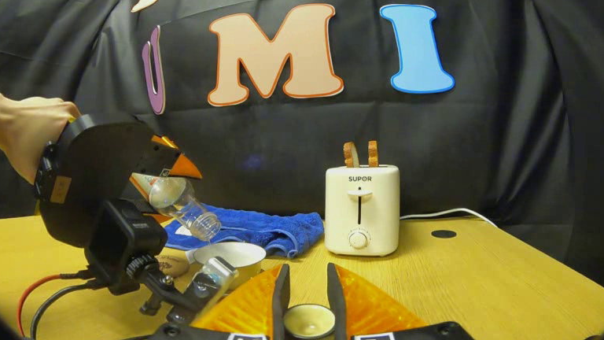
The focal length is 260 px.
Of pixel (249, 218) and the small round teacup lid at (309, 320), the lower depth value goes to the small round teacup lid at (309, 320).
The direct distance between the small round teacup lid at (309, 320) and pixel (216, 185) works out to 68.0 cm.
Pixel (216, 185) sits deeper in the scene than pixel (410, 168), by 15.8 cm.
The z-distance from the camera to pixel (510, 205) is 50.8 cm.
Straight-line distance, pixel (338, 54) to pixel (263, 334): 65.0 cm.
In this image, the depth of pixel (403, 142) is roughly 56.9 cm.
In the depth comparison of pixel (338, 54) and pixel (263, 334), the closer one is pixel (263, 334).
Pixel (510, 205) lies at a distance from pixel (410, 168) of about 33.5 cm.
